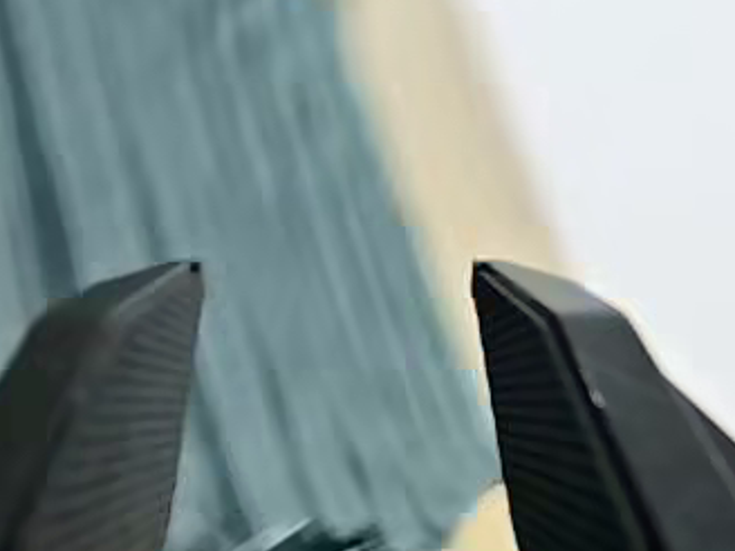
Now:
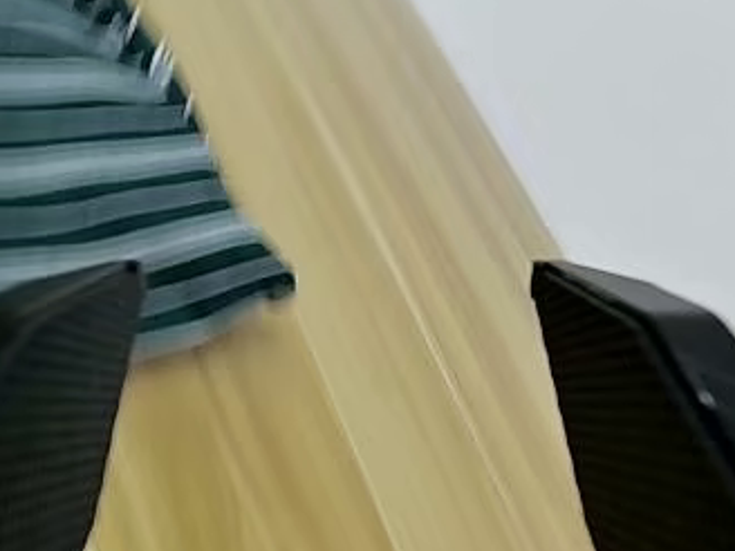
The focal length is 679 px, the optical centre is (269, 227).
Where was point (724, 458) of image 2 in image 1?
on the gripper
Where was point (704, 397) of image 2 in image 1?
on the gripper
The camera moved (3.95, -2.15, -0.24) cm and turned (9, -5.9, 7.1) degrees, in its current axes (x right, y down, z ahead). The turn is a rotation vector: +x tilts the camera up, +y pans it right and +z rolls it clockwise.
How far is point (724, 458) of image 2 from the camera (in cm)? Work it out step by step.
Match in image 1: it moves with the camera, so can't triangulate
Depth ≈ 5.7 cm
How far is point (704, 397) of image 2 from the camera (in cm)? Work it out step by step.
Match in image 1: it moves with the camera, so can't triangulate
Depth ≈ 6.1 cm
